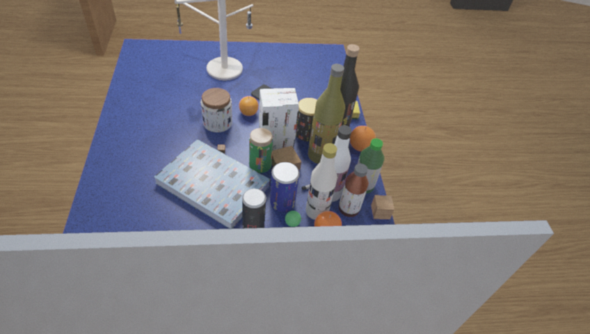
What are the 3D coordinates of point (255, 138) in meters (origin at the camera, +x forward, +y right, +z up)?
(1.073, -0.100, 0.073)

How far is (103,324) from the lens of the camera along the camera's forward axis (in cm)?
63.2

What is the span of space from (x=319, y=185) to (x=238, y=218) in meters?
0.223

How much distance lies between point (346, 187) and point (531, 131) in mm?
2050

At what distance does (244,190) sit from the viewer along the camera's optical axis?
1.075m

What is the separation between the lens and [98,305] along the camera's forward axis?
58.3cm

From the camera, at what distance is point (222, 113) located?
3.888 feet

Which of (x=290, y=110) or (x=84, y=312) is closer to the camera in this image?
(x=84, y=312)

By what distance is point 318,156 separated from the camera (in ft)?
3.845

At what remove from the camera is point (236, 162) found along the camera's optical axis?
113.5 centimetres

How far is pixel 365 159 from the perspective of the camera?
1.053 m

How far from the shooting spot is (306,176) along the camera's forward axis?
1.159 m

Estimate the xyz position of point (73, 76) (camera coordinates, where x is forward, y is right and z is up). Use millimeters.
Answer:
(2540, -1332, 542)

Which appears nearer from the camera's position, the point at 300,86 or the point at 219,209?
the point at 219,209

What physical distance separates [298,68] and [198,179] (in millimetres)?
606

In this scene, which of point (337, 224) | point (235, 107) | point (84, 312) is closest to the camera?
point (84, 312)

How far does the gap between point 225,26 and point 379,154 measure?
0.644 meters
